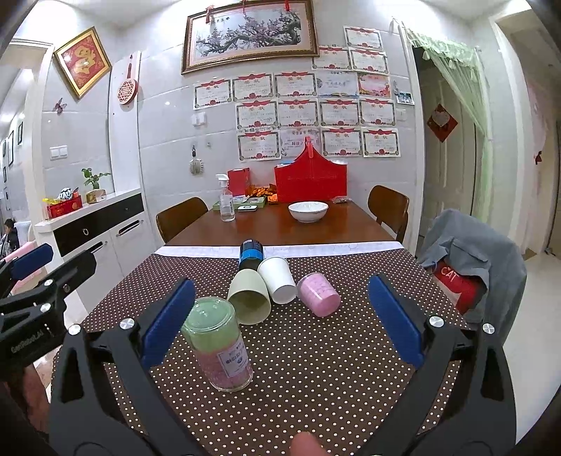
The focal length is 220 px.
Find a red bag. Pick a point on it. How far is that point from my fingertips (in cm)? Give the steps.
Where the fingertips would meet: pixel (283, 276), depth ≈ 12.9 cm
Red bag: pixel (310, 182), depth ≈ 118.7 cm
Ahead = object depth - fingertip depth = 118.7 - 12.9 = 105.8 cm
Right of the fingertips ≈ 15.8 cm
Down from the fingertips ≈ -22.4 cm
Total distance = √(ahead² + right² + down²) = √(105.8² + 15.8² + (-22.4)²) = 109.3 cm
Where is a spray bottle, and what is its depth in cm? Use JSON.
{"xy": [226, 200], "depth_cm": 95.9}
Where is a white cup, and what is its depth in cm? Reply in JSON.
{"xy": [279, 279], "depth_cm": 40.9}
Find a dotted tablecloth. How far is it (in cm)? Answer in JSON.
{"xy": [316, 368], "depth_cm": 25.6}
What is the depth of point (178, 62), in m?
1.16
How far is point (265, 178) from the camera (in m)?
1.40
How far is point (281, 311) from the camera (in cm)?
39.1
